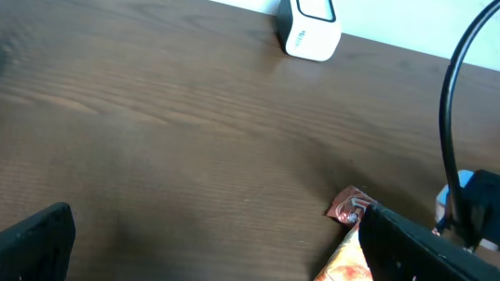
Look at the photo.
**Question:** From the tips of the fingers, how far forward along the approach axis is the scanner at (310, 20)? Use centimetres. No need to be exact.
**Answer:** About 42 cm.

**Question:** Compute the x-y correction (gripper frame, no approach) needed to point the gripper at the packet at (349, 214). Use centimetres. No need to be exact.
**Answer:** Go 13 cm to the right and 14 cm down.

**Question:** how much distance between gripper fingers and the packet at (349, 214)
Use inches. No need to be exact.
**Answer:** Approximately 9 in.

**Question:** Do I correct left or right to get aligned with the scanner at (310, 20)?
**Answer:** The scanner at (310, 20)? right.

